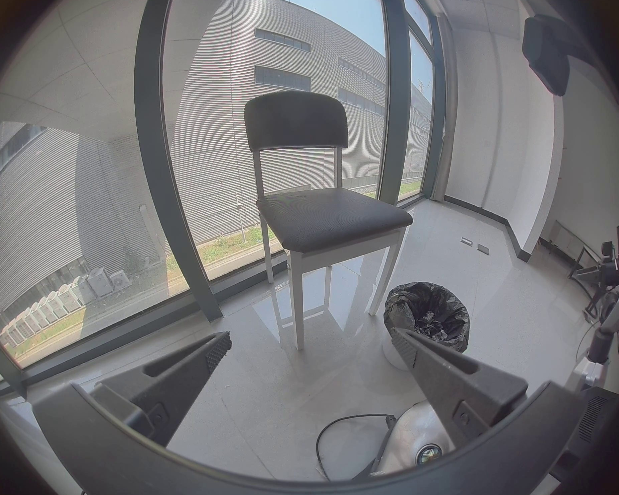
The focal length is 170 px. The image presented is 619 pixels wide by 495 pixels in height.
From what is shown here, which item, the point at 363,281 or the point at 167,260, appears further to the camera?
the point at 363,281

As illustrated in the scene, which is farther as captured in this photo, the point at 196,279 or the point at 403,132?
the point at 403,132

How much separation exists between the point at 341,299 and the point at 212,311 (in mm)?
549

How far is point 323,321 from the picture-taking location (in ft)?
2.17

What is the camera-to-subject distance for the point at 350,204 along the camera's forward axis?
49.3cm

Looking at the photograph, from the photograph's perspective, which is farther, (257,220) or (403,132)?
(403,132)

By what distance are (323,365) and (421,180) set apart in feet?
8.96

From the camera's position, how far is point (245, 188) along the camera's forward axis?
692mm

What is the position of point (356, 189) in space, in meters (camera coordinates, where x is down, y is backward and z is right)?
(-0.438, -1.243, 0.351)

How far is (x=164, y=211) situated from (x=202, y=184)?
0.756 ft

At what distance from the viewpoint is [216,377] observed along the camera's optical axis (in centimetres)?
43.8

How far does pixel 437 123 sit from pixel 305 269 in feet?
9.40

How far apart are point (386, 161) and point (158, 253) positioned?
1.59 m

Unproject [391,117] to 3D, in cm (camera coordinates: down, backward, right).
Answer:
(-100.1, -107.1, 63.6)

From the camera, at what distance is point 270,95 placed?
1.469ft

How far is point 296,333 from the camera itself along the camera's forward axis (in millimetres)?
499

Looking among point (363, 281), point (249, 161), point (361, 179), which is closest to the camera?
point (249, 161)

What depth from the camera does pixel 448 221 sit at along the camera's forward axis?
1.59m

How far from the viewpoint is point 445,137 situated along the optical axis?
5.812 feet

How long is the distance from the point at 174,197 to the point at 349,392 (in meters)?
0.77

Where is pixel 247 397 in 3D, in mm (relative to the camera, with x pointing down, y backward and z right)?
(453, -402, -187)

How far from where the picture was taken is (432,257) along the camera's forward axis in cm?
103.9

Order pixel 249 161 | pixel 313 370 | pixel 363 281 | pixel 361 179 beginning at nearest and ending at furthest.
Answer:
1. pixel 313 370
2. pixel 249 161
3. pixel 363 281
4. pixel 361 179
